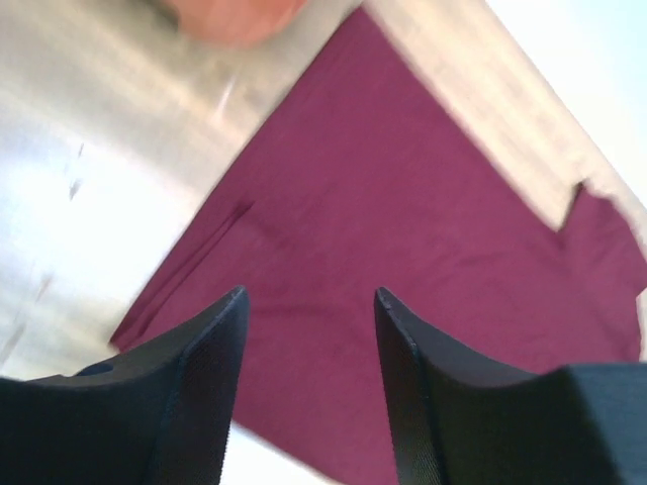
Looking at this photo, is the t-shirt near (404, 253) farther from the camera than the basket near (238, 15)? yes
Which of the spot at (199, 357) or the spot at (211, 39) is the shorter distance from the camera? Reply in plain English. The spot at (199, 357) sits closer.
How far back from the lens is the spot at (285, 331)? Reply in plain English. About 29.9 centimetres.
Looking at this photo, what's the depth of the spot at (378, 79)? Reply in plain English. The camera is 36.7 centimetres from the spot at (378, 79).
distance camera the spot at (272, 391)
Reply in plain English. The depth is 29.0 centimetres.
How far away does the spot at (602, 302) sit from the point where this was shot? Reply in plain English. It's about 53.0 centimetres away.
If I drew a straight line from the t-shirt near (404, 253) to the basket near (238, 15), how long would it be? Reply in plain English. I get 23.0 centimetres.
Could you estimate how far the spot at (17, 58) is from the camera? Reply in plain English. 23.2 centimetres, roughly.
